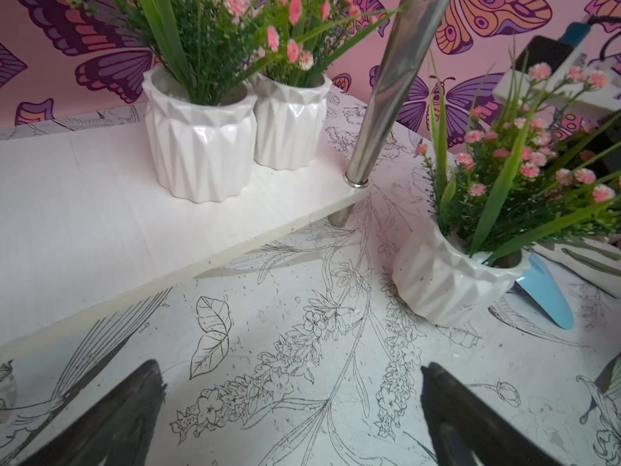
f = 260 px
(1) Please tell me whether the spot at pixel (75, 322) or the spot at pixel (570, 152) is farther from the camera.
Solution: The spot at pixel (570, 152)
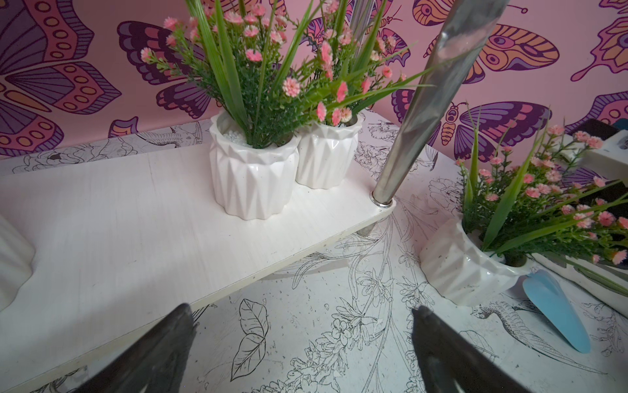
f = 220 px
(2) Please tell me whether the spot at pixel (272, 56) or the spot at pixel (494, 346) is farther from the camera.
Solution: The spot at pixel (494, 346)
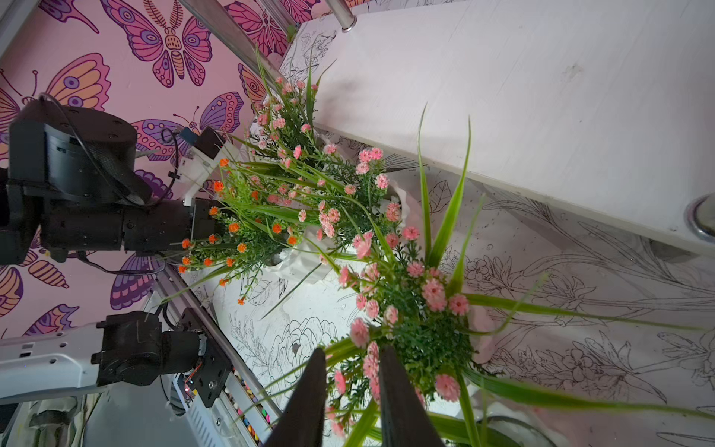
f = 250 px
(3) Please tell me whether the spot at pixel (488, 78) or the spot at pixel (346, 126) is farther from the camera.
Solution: The spot at pixel (346, 126)
